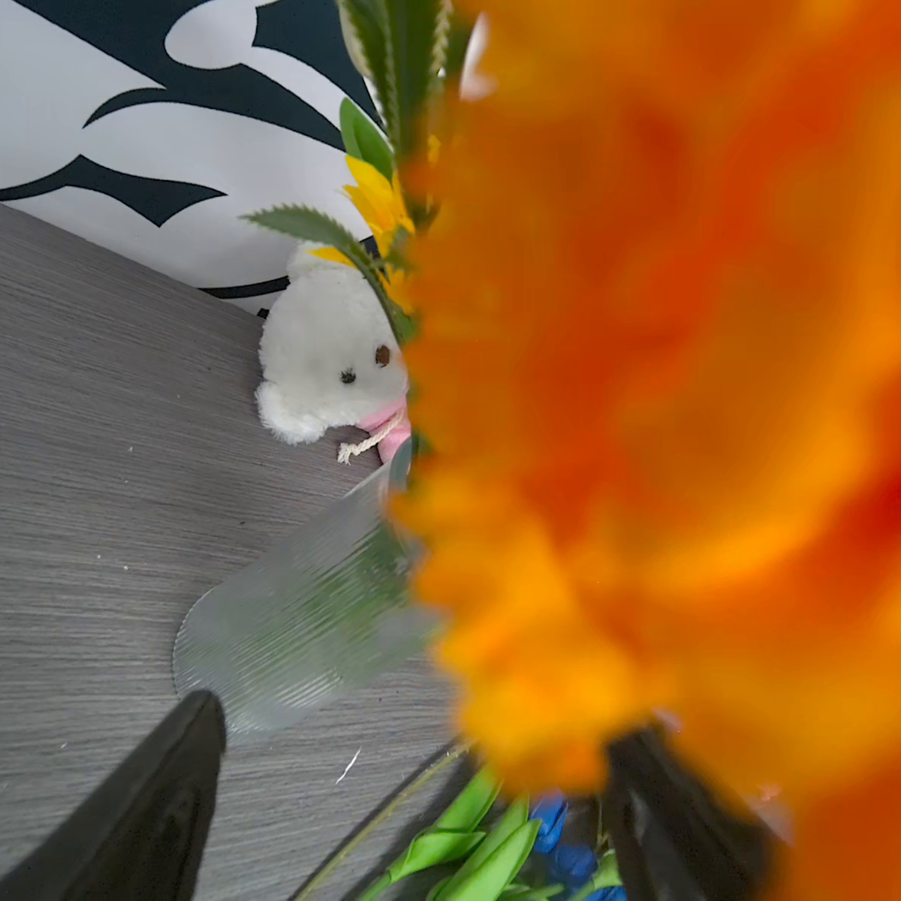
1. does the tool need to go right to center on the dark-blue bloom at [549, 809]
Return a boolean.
True
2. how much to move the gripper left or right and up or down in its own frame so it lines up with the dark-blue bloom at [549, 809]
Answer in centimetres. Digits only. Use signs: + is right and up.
10.5, -29.3
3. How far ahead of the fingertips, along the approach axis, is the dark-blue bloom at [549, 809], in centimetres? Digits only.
14.2
